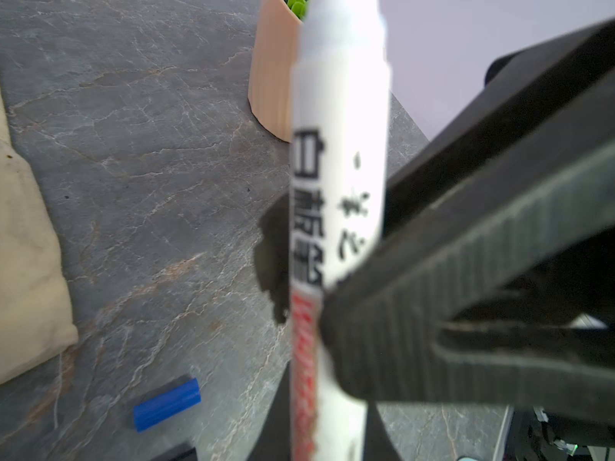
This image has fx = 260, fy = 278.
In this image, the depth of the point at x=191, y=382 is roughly 0.17 m.
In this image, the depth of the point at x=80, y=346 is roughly 0.16 m.
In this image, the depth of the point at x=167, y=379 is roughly 0.17 m.
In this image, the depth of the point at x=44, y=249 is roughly 0.16 m.
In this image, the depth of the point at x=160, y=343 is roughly 0.18 m.
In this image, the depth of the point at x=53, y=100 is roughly 0.22 m.
